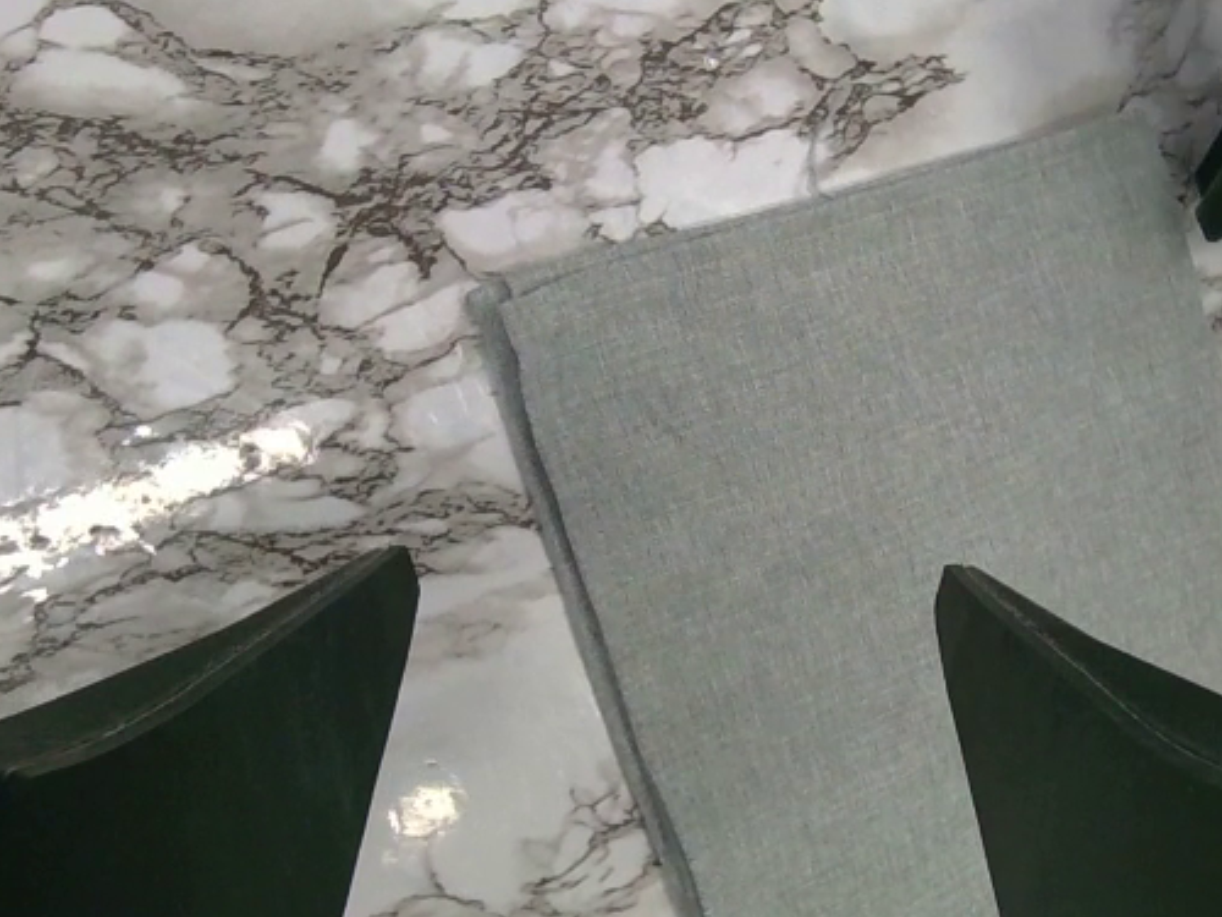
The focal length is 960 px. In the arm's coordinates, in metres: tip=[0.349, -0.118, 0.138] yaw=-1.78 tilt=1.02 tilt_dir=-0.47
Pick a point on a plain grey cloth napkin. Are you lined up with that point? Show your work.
Plain grey cloth napkin: pixel (780, 414)
Spot straight below the gripper: (516, 575)
Offset right in the image: about 0.079 m
Offset up in the image: about 0.047 m
Image right, in the arm's axes = (cos(yaw), sin(yaw)) = (cos(-1.78), sin(-1.78)) = (-0.208, -0.978)
Image up, in the arm's axes = (-sin(yaw), cos(yaw)) = (0.978, -0.208)
Move = offset right * image right + offset up * image up = 0.079 * (-0.208, -0.978) + 0.047 * (0.978, -0.208) = (0.030, -0.087) m
Target = tip + move = (0.349, -0.118) + (0.030, -0.087) = (0.379, -0.205) m
Length of the move = sqrt(0.030^2 + (-0.087)^2) = 0.092 m
Lined up (within 0.02 m)? 0.092 >= 0.02, so no
